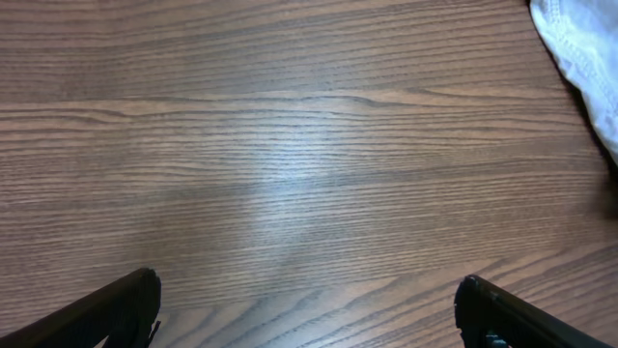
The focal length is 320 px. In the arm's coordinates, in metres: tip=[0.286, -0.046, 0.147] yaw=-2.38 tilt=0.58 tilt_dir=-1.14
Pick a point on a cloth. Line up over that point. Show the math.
Cloth: pixel (575, 23)
Spot straight below the gripper: (267, 234)
Error right in the picture: about 0.320 m
Error up in the picture: about 0.216 m
Picture right, in the arm's axes = (cos(yaw), sin(yaw)) = (cos(-2.38), sin(-2.38)) = (-0.724, -0.690)
Picture up, in the arm's axes = (-sin(yaw), cos(yaw)) = (0.690, -0.724)
Move = error right * picture right + error up * picture up = 0.320 * (-0.724, -0.690) + 0.216 * (0.690, -0.724) = (-0.083, -0.377) m
New position = tip + move = (0.286, -0.046) + (-0.083, -0.377) = (0.203, -0.423) m
Distance to move = sqrt((-0.083)^2 + (-0.377)^2) = 0.386 m
Lined up already (within 0.02 m)? 0.386 >= 0.02, so no
